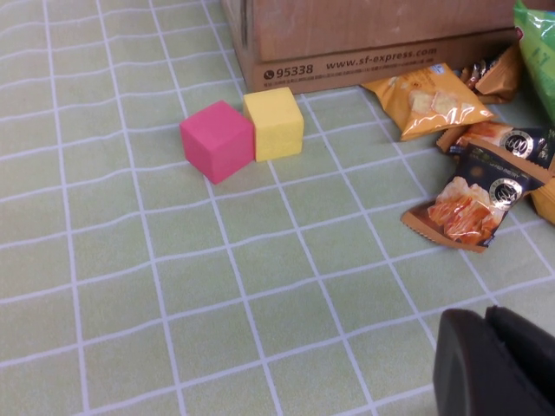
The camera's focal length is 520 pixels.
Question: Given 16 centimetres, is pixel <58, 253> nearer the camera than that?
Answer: no

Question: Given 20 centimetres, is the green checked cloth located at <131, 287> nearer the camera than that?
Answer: no

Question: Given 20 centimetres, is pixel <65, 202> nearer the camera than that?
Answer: no

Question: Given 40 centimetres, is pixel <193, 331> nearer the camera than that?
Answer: yes

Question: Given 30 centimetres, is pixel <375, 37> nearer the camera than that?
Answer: no

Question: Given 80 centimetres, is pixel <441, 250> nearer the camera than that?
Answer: yes

